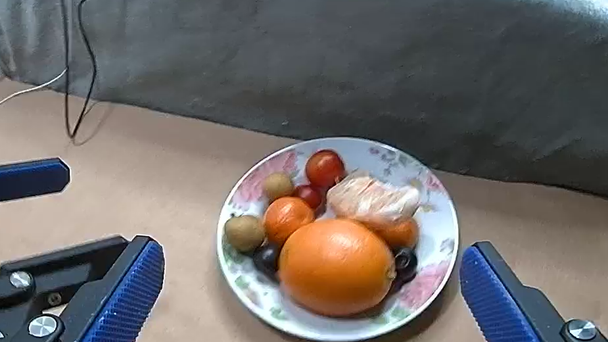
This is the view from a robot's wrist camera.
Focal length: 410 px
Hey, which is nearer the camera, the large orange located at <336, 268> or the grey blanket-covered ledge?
the large orange
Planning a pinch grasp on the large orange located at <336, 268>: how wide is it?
2.8 inches
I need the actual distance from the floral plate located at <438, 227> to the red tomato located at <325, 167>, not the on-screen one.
3.9 inches
